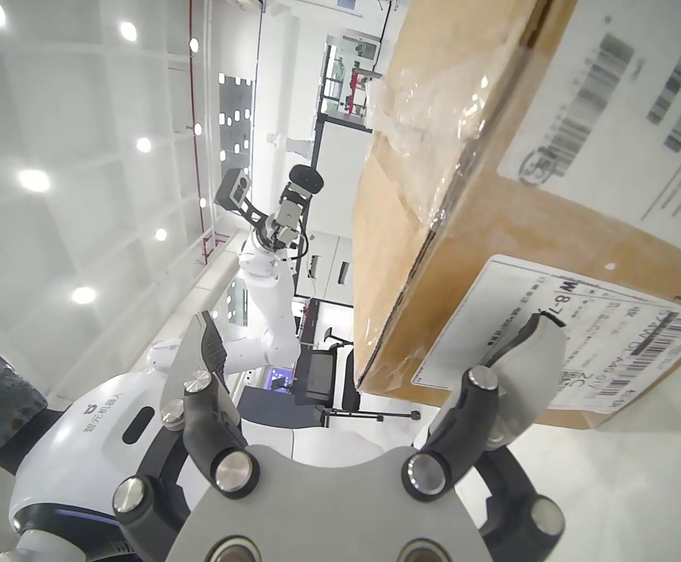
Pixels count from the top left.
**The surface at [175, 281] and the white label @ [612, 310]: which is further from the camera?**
The surface at [175, 281], I'd say.

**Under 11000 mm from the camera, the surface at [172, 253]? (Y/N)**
Y

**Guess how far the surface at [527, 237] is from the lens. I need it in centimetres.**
About 8 cm from the camera.

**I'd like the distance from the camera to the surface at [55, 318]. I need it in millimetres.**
I'd say 3177 mm.

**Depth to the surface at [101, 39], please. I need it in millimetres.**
Looks like 2721 mm.

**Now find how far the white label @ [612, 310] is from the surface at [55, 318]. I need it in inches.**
~193 in

